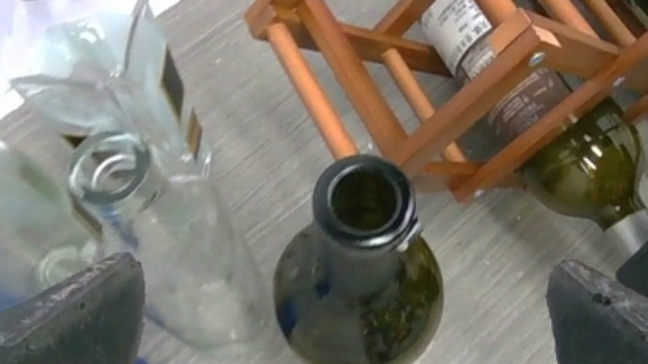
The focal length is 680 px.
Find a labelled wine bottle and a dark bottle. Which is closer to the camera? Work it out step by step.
Labelled wine bottle: pixel (89, 69), depth: about 32.7 cm
Dark bottle: pixel (355, 287), depth: about 23.0 cm
Comparison: 23.0 < 32.7
Answer: dark bottle
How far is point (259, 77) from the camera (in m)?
0.54
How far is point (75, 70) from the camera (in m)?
0.33
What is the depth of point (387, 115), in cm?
34.7
